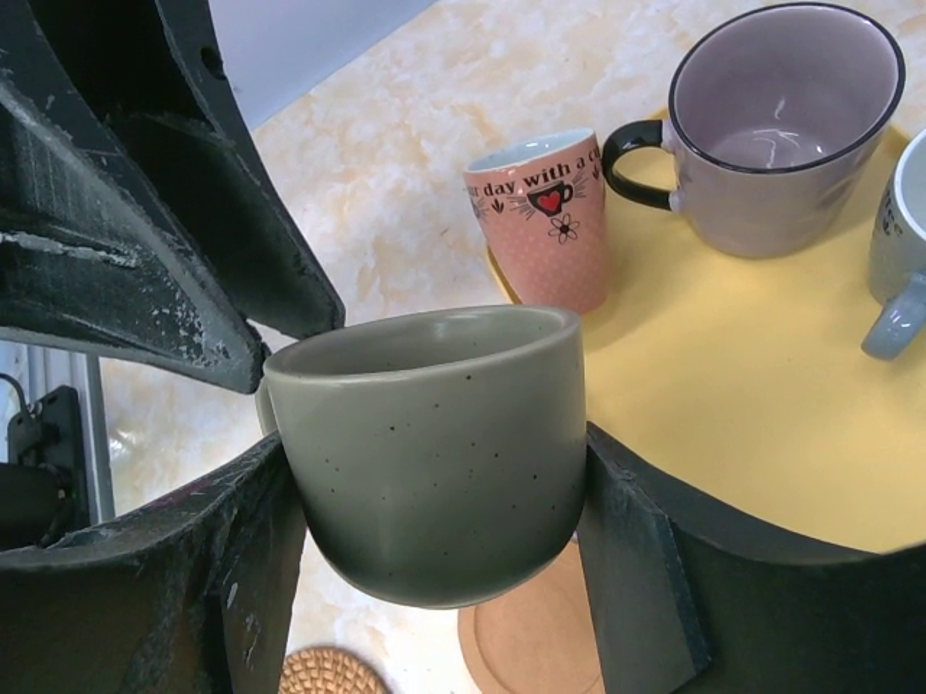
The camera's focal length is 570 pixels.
the grey-green cup at column 431, row 427 aperture needed - 56 millimetres
front-most of the yellow tray at column 728, row 369, the grey-green cup at column 431, row 427 - the grey-green cup
